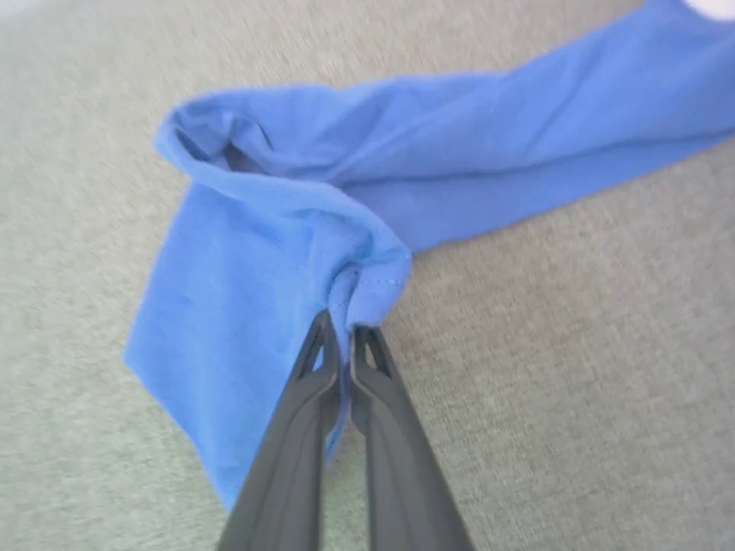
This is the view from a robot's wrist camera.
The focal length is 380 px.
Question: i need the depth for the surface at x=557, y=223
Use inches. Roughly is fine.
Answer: 5 inches

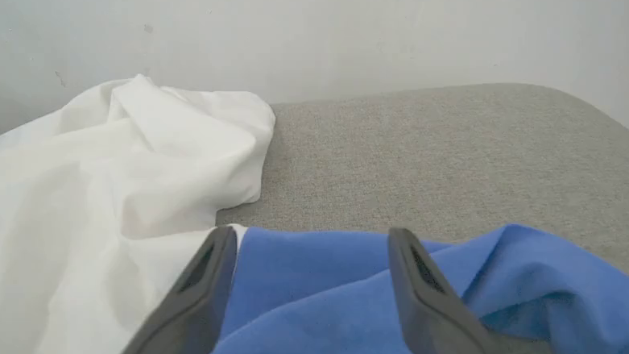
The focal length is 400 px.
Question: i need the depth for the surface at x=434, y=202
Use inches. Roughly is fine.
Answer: 10 inches

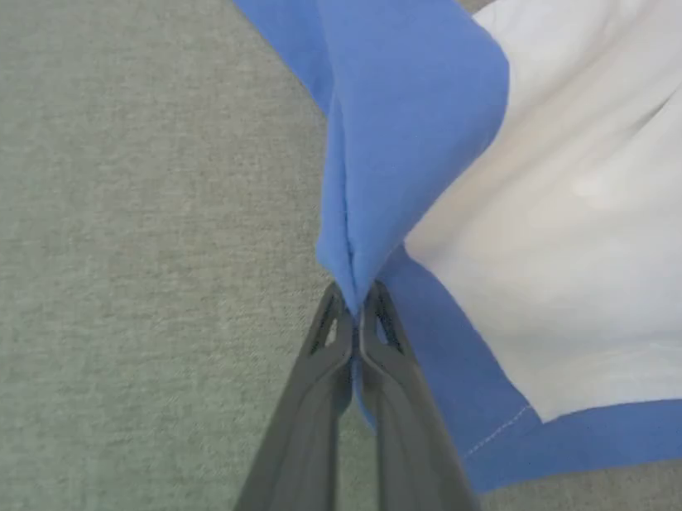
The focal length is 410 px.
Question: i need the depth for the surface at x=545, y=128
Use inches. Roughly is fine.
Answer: 6 inches

